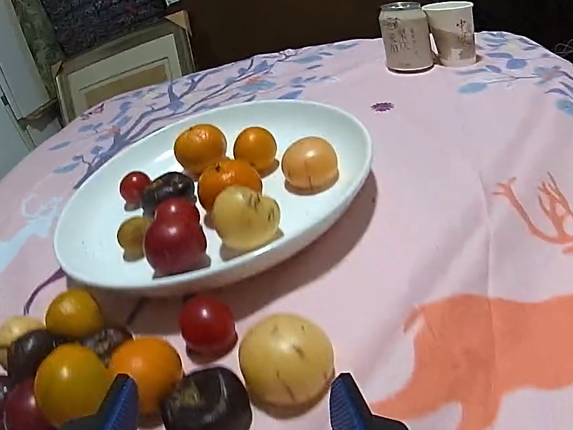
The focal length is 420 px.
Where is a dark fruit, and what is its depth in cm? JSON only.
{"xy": [205, 411], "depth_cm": 17.0}
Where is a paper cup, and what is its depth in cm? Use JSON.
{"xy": [452, 31], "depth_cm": 41.6}
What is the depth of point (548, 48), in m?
0.90
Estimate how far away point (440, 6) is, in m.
0.42
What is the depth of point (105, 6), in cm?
140.5
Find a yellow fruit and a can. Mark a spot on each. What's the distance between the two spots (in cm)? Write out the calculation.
Yellow fruit: pixel (288, 360), depth ≈ 17.0 cm
Can: pixel (405, 35), depth ≈ 43.3 cm
Gap across the image ≈ 38.7 cm
Depth gap = 43.3 - 17.0 = 26.3 cm
Distance = sqrt(gap across the image^2 + depth gap^2) = sqrt(38.7^2 + 26.3^2) = 46.8 cm
